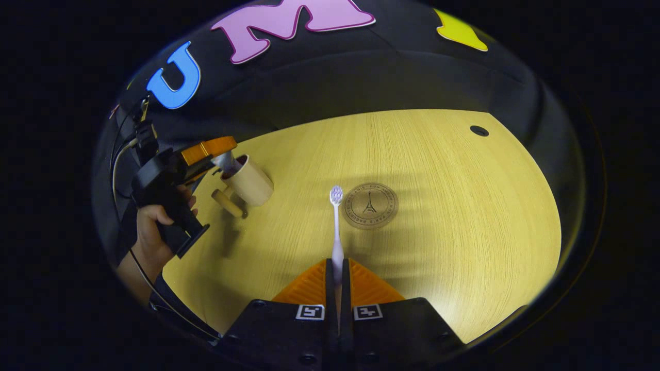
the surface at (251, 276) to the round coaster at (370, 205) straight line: 23.9 cm.
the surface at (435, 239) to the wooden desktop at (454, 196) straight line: 8.6 cm.
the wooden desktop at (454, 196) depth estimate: 20.3 cm.
